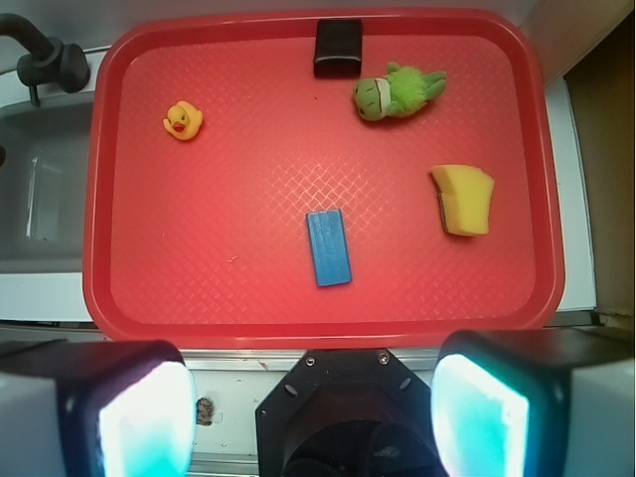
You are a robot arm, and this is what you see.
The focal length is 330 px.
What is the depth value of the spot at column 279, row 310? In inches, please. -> ~11.2 inches
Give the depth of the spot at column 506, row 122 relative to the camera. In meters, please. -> ~0.295 meters
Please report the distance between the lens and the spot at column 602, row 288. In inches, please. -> ~10.8 inches
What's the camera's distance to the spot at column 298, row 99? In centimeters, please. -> ~30.2 centimeters
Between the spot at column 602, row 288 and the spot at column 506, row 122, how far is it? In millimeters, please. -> ~176 millimeters
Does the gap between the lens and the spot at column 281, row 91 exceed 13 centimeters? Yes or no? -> Yes
